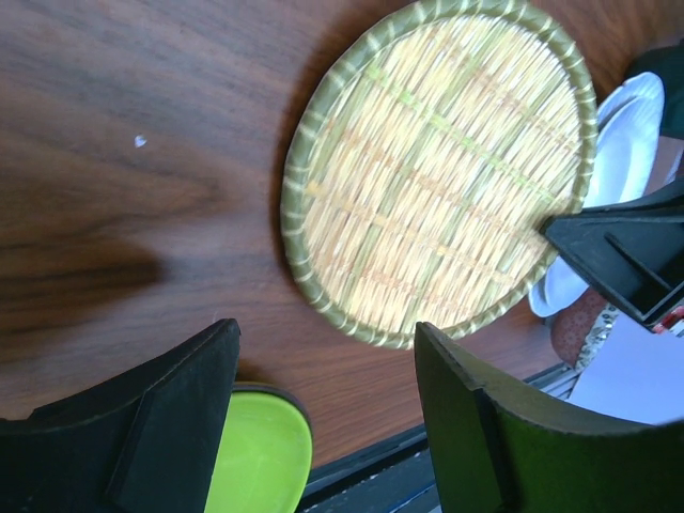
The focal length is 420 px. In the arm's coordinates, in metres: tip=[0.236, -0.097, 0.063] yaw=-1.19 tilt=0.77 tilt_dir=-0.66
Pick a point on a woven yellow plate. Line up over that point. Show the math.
Woven yellow plate: at (438, 170)
Where the gripper would land: (249, 271)
Error right in the picture ≈ 0.090 m
Error up in the picture ≈ 0.035 m
Picture right, in the arm's axes = (cos(yaw), sin(yaw)) = (cos(-1.19), sin(-1.19)) = (0.372, -0.928)
Picture up, in the arm's axes = (-sin(yaw), cos(yaw)) = (0.928, 0.372)
Move = error right × picture right + error up × picture up = 0.090 × (0.372, -0.928) + 0.035 × (0.928, 0.372) = (0.066, -0.070) m
New position = tip + move = (0.236, -0.097) + (0.066, -0.070) = (0.302, -0.167) m
Length of the move = √(0.066² + (-0.070)²) = 0.096 m
Lined up before the move (within 0.02 m)? 0.096 ≥ 0.02, so no
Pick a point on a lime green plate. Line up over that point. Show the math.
Lime green plate: at (255, 454)
Where the gripper would land: (249, 271)
Error right in the picture ≈ -0.012 m
Error up in the picture ≈ -0.105 m
Picture right, in the arm's axes = (cos(yaw), sin(yaw)) = (cos(-1.19), sin(-1.19)) = (0.372, -0.928)
Picture up, in the arm's axes = (-sin(yaw), cos(yaw)) = (0.928, 0.372)
Move = error right × picture right + error up × picture up = -0.012 × (0.372, -0.928) + (-0.105) × (0.928, 0.372) = (-0.102, -0.028) m
New position = tip + move = (0.236, -0.097) + (-0.102, -0.028) = (0.134, -0.125) m
Length of the move = √((-0.102)² + (-0.028)²) = 0.106 m
Lined up before the move (within 0.02 m)? 0.106 ≥ 0.02, so no
